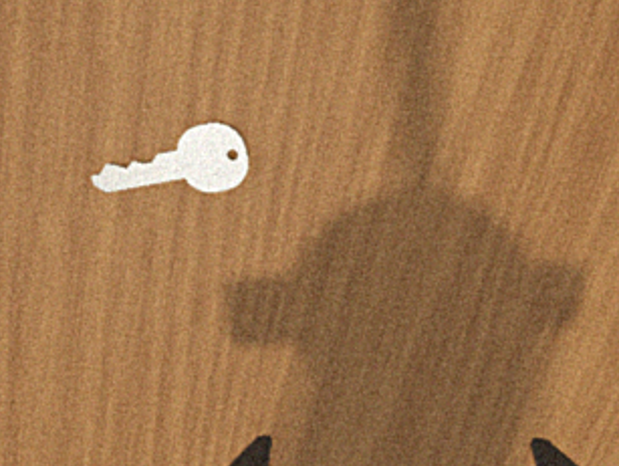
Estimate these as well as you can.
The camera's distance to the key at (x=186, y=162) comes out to 18 centimeters.
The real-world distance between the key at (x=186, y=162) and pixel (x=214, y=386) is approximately 9 centimeters.
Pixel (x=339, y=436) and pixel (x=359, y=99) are 13 centimeters apart.
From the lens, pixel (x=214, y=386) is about 21 centimeters away.
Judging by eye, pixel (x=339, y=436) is 22 centimeters from the camera.
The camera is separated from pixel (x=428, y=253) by 19 centimeters.
